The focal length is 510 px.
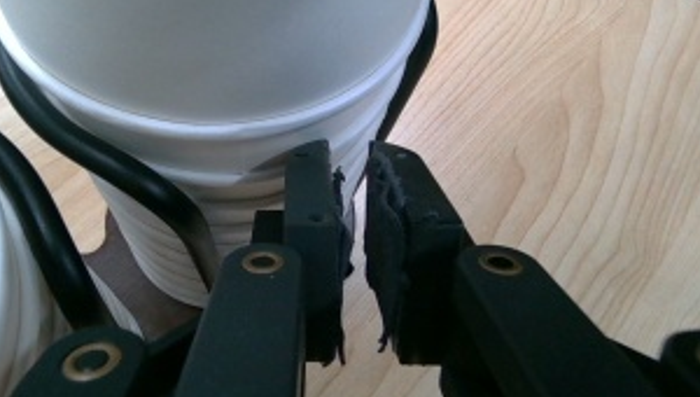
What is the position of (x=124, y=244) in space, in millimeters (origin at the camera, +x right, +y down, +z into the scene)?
(-97, 20, 211)

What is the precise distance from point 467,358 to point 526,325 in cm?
1.7

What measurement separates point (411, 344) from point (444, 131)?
0.655 feet

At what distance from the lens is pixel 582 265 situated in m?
0.250

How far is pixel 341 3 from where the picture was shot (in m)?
0.080

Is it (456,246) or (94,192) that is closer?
(456,246)

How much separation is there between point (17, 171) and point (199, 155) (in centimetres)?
3.3

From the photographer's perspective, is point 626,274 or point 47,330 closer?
point 47,330

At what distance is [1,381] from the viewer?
0.242ft

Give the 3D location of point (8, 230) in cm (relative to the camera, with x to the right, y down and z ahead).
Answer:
(-5.7, 0.5, 7.9)

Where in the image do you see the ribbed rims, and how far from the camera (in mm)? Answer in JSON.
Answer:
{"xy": [164, 262], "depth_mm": 157}

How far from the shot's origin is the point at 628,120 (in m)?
0.296

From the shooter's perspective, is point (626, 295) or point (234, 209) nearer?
point (234, 209)

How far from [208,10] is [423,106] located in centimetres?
21.5

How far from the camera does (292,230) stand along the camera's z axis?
0.075m

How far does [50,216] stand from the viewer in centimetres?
8.8

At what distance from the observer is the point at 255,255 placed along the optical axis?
71 mm

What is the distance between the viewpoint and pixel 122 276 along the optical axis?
0.673 ft
